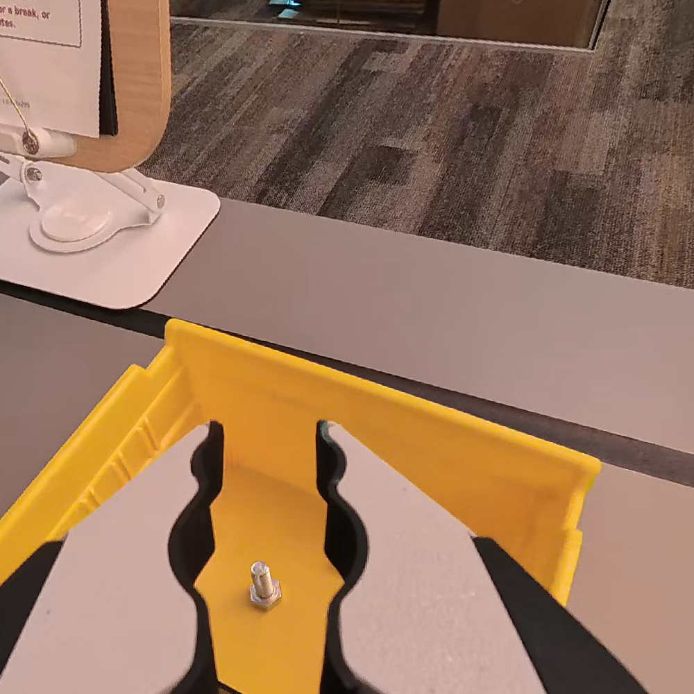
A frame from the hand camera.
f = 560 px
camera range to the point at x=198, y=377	0.31 m.
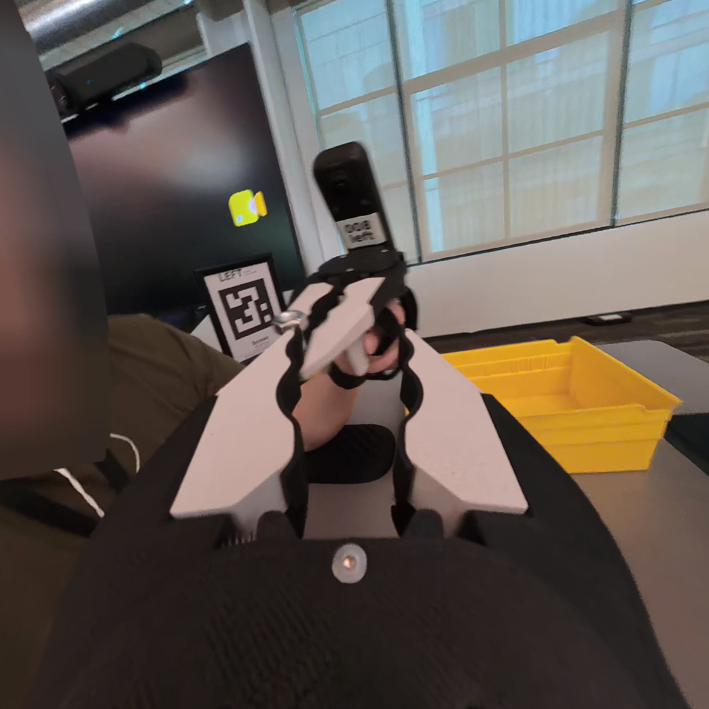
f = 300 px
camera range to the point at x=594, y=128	2.28 m.
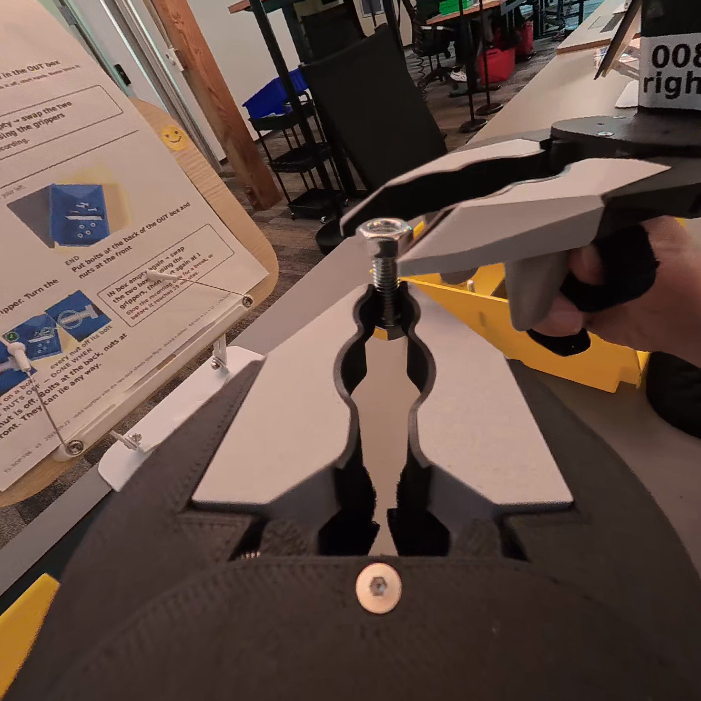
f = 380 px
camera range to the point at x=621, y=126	0.15 m.
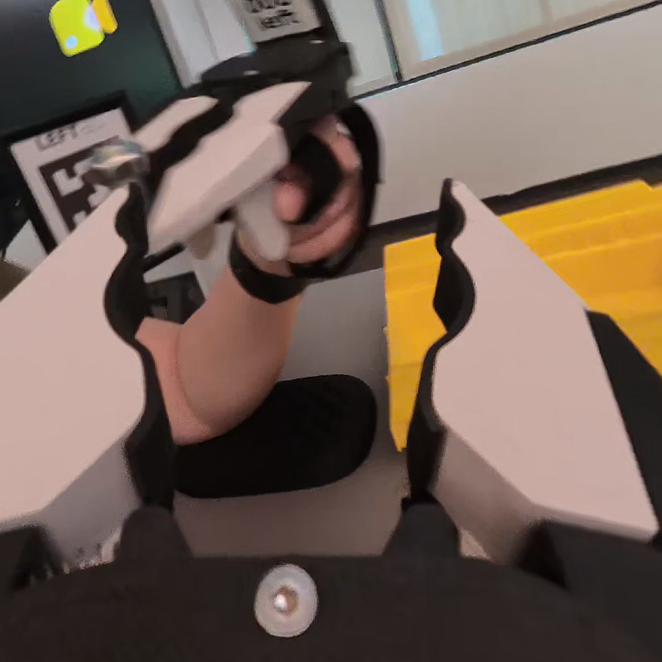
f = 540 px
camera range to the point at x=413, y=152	2.78 m.
